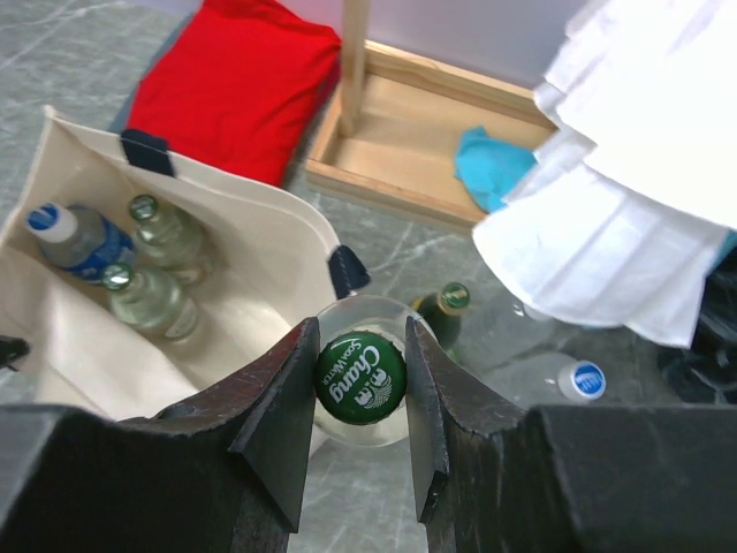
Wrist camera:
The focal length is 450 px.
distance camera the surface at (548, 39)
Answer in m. 0.588 m.
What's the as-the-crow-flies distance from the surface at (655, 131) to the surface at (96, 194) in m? 0.421 m.
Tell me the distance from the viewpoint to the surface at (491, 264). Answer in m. 0.301 m.
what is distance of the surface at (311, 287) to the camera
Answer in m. 0.426 m.
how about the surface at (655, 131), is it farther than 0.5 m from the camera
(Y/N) N.
